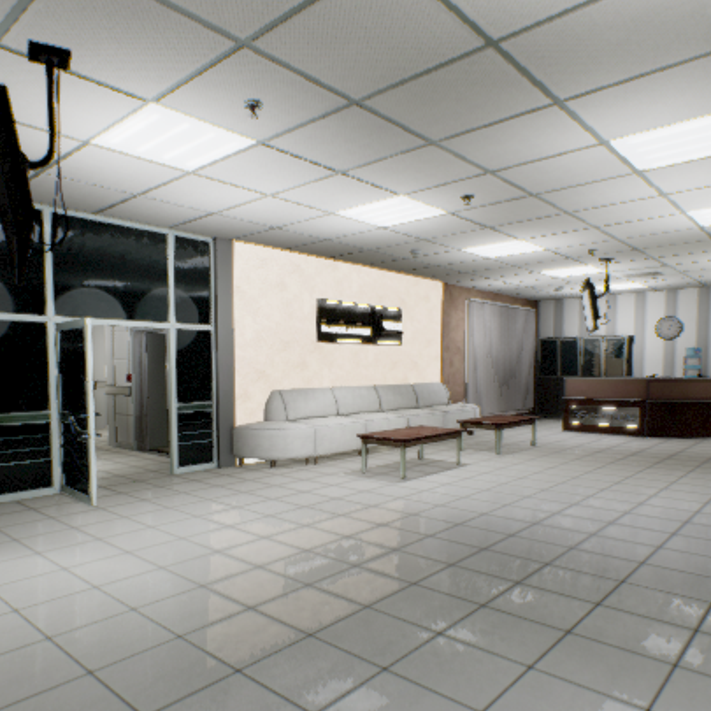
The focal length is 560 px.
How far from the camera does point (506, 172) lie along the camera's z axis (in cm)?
567

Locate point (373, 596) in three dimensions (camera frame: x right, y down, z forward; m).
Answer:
(0.10, 1.54, 3.48)

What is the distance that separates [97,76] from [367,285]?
735 centimetres

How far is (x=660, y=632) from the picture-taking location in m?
3.10

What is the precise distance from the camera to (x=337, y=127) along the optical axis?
177 inches

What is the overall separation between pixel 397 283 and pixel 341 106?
7346 mm

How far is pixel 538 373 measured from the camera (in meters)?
16.0

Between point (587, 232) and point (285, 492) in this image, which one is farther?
point (587, 232)

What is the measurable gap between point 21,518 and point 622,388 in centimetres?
1113

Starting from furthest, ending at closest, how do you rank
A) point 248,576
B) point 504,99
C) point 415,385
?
point 415,385
point 504,99
point 248,576

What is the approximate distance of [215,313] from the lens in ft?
26.2

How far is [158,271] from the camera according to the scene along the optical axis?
7.34 m

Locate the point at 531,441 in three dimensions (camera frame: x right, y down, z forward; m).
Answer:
(3.15, 1.62, 10.47)

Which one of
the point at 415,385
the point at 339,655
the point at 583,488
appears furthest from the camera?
the point at 415,385

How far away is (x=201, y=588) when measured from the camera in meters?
3.50

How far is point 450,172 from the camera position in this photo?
18.4ft

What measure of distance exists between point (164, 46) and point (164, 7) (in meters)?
0.36

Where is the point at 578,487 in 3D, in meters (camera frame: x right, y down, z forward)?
(2.65, 1.62, 6.91)

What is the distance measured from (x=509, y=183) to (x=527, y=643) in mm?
4532

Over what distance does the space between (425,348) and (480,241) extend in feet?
12.7

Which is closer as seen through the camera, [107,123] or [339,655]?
[339,655]

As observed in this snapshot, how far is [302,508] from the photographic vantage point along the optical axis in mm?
5669
